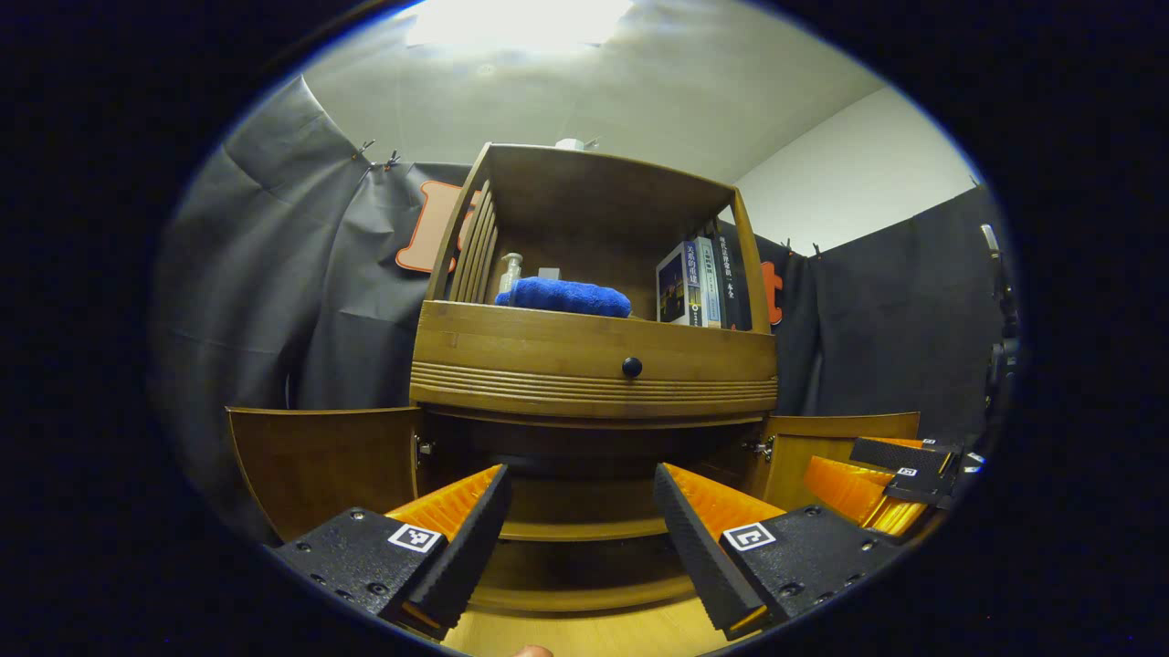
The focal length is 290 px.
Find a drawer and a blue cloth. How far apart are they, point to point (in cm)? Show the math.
Drawer: at (525, 361), depth: about 34.9 cm
Blue cloth: at (542, 293), depth: about 41.5 cm
Gap across the image: about 10.5 cm
Depth gap = 41.5 - 34.9 = 6.6 cm
Distance = sqrt(gap across the image^2 + depth gap^2) = sqrt(10.5^2 + 6.6^2) = 12.4 cm
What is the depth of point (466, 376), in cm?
33.0
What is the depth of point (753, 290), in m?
0.500
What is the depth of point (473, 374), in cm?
33.3
